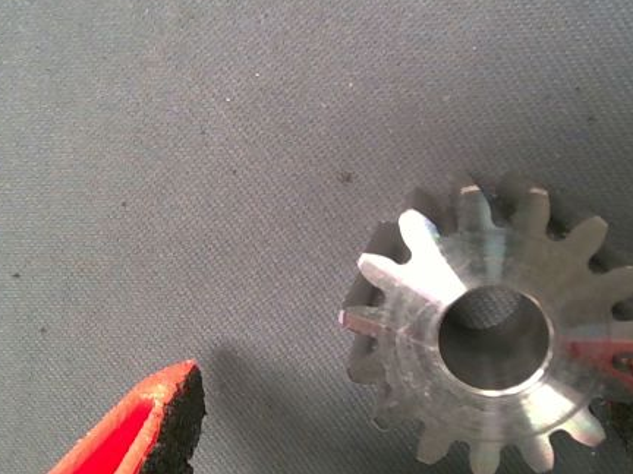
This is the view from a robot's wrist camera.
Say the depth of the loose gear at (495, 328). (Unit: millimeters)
94 mm
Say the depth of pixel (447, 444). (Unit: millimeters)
79 mm
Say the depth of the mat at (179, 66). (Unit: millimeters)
101 mm
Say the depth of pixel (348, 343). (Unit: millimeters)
104 mm
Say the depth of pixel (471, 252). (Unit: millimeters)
75 mm
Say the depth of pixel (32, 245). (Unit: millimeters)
112 mm
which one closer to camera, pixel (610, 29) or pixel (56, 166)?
Pixel (610, 29)
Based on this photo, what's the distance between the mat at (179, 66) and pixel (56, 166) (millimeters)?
31 mm
